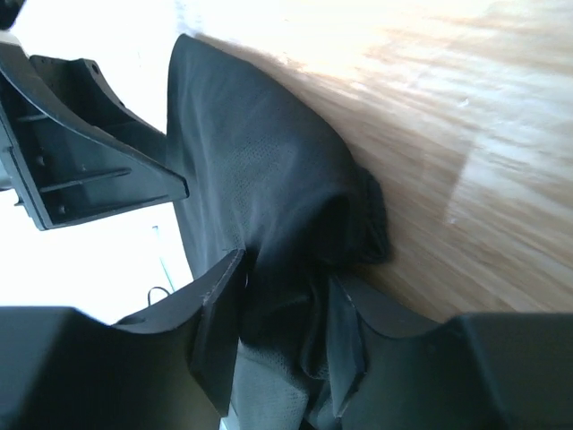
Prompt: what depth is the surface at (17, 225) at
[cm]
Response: Around 67.1cm.

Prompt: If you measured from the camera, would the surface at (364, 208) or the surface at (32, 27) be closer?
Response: The surface at (364, 208).

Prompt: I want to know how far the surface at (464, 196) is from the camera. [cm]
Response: Around 8.6cm.

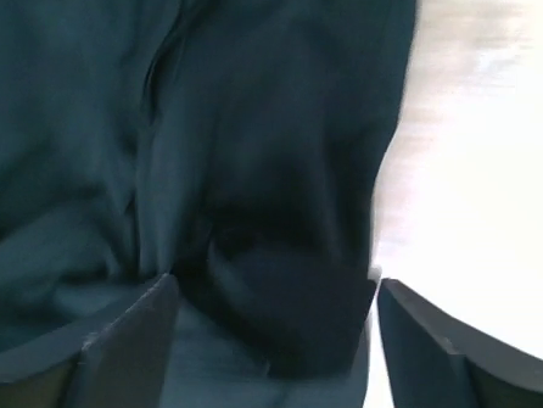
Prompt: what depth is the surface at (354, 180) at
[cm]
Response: Around 19.1cm.

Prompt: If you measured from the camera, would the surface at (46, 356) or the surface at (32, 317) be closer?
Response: The surface at (46, 356).

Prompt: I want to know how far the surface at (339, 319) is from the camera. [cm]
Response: Around 19.2cm.

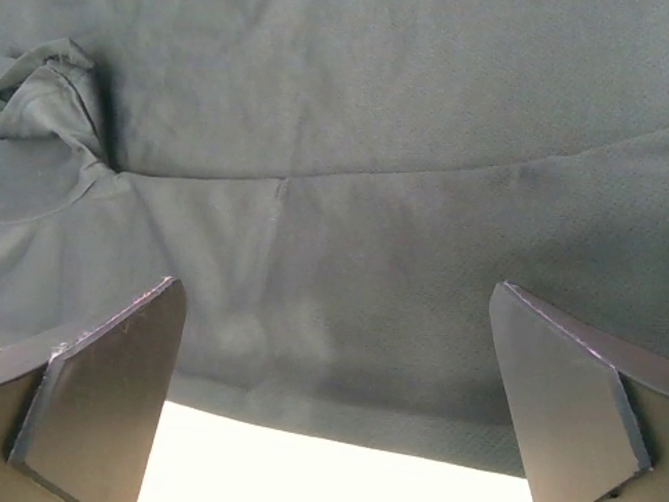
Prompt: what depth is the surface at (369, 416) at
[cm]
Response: Around 20.0cm.

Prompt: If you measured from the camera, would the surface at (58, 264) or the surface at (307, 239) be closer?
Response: The surface at (307, 239).

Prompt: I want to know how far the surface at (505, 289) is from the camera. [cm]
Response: Around 14.1cm.

